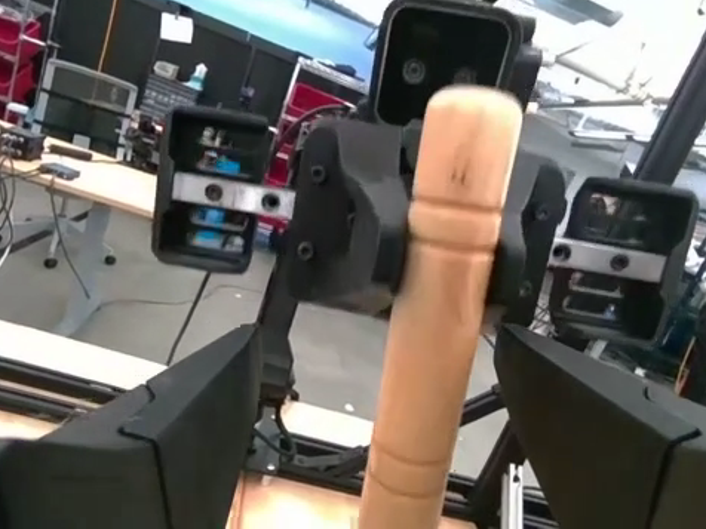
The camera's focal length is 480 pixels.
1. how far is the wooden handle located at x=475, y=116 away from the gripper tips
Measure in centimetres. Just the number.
5.4
